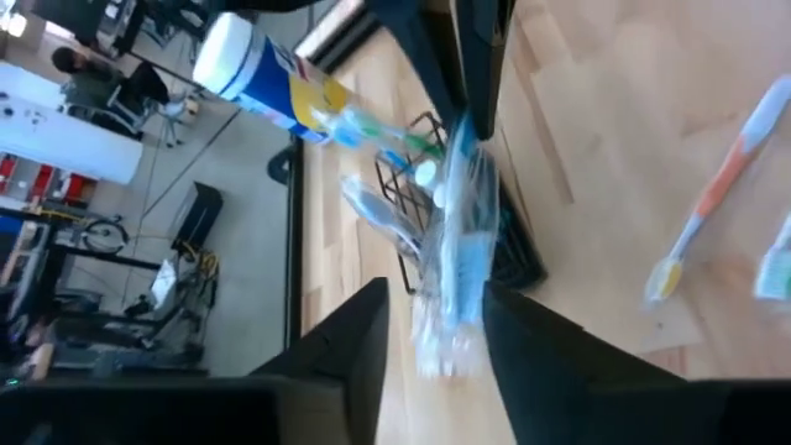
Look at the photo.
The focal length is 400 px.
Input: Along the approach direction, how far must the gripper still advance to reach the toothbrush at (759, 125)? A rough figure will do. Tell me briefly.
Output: The toothbrush at (759, 125): 0.19 metres.
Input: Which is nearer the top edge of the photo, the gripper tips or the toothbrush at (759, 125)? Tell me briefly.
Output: The toothbrush at (759, 125) is closer to the top edge than the gripper tips.
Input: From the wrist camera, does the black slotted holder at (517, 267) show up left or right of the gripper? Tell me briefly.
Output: Confirmed: right.
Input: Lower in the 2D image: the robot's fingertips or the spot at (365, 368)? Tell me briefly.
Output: The spot at (365, 368) is lower in the 2D image.
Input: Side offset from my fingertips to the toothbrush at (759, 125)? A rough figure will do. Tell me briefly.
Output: It comes to 0.24 metres right.
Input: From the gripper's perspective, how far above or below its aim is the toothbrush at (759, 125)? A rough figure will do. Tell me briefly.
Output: Estimate: 0.03 metres up.
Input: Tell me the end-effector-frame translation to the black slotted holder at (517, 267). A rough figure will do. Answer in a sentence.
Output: The gripper should go 0.09 metres right, 0.10 metres down and 0.23 metres forward.
